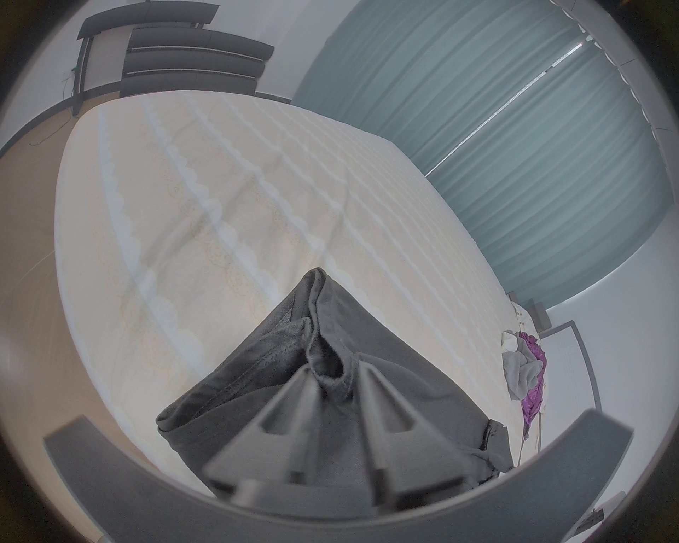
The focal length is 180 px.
**Question:** What distance is the surface at (220, 122) from the camera at? (Unit: centimeters) Just the number.
**Answer:** 20.4

**Question:** Tell me how far into the scene the surface at (248, 201) sits, measured from the camera. (Unit: centimeters) Just the number.
**Answer:** 17.2

**Question:** how far away is the surface at (415, 138) from the camera in this shot
(Unit: centimeters) Just the number.
**Answer:** 121.5

**Question:** How far from the camera would you say the surface at (489, 382) is? (Unit: centimeters) Just the number.
**Answer:** 30.6

**Question:** Figure out whether the surface at (500, 300) or the surface at (233, 272) is nearer the camera.
**Answer:** surface at (233, 272)

**Question:** Find the distance between the surface at (379, 181) and the camera. (Unit: centimeters) Just the number.
**Answer:** 43.0

